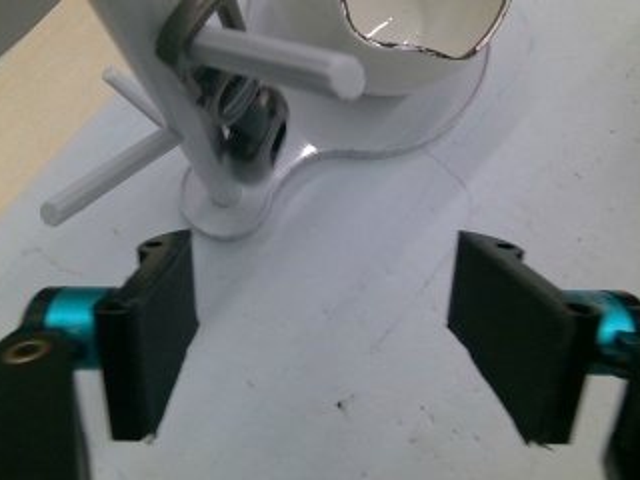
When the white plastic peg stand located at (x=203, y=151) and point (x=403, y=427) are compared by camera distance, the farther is point (x=403, y=427).
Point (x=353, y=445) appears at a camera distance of 27.1 centimeters.
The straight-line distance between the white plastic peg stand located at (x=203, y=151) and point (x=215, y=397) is 16.0 centimeters.
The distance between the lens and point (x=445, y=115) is 29.2 centimeters.
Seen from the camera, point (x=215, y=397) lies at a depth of 26.4 centimeters.
